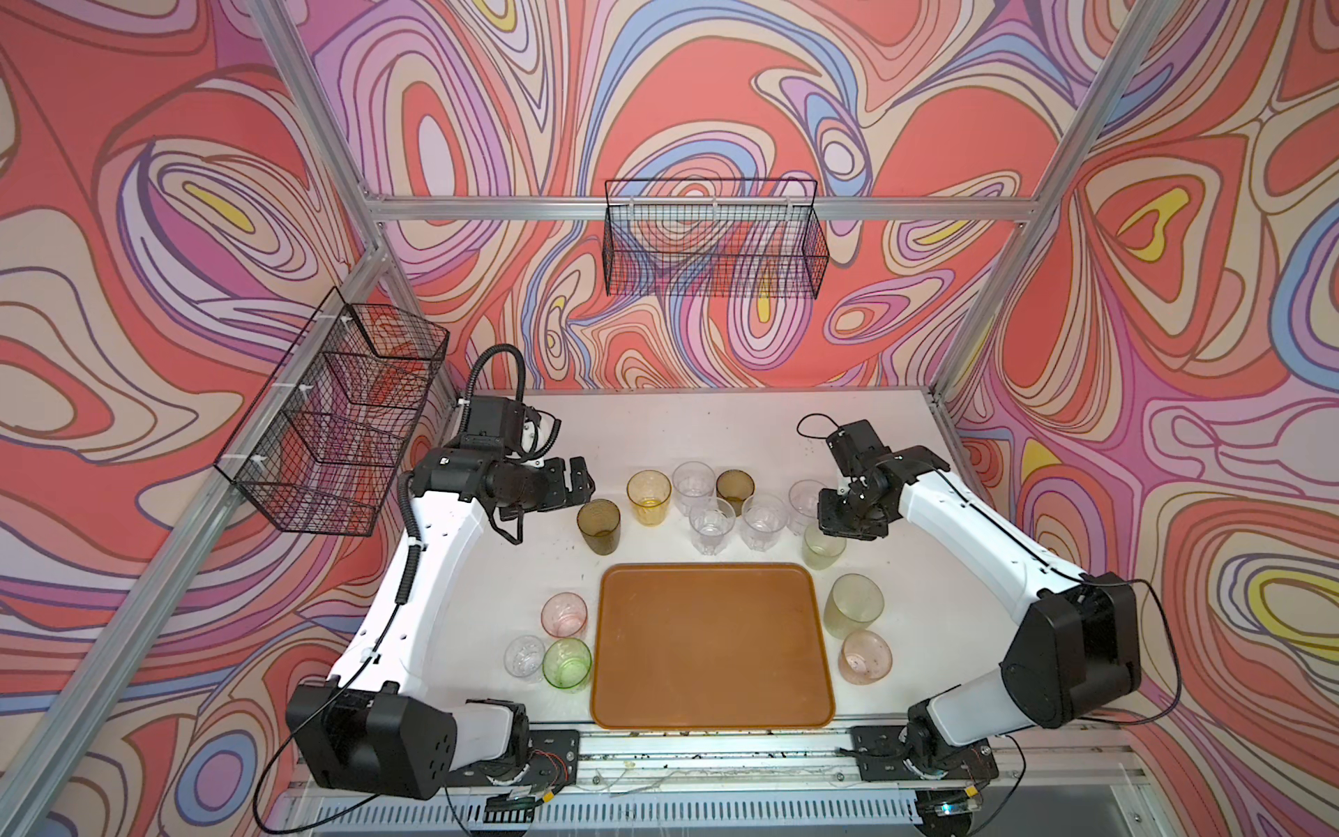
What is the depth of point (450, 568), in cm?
47.4
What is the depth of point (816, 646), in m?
0.853
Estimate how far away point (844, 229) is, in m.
0.982
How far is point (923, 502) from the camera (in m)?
0.568
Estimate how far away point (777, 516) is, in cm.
96.4
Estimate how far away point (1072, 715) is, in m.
0.437
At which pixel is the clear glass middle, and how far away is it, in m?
(764, 516), 0.969 m
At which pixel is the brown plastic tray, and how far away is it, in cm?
(681, 646), 85.5 cm
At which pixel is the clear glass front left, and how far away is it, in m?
(710, 518), 0.978 m
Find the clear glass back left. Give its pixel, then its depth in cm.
(693, 483), 103.9 cm
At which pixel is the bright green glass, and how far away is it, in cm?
(566, 664), 83.4 cm
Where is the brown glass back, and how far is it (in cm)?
(736, 486), 99.3 cm
